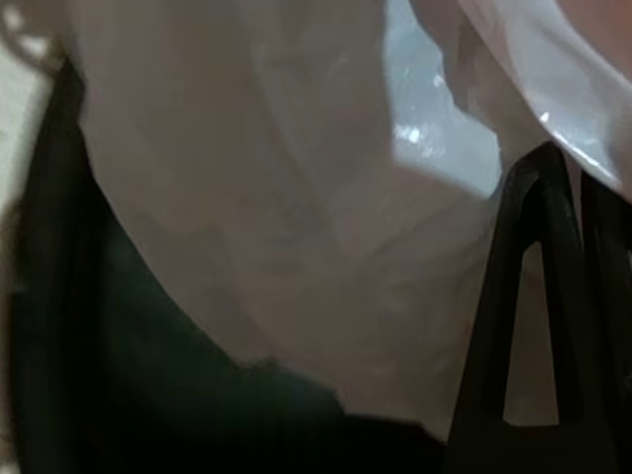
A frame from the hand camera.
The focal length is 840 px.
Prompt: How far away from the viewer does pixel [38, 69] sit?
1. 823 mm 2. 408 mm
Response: 2. 408 mm

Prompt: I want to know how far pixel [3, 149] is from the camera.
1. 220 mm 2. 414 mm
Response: 2. 414 mm

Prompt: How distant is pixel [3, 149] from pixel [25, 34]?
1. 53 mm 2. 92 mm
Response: 1. 53 mm

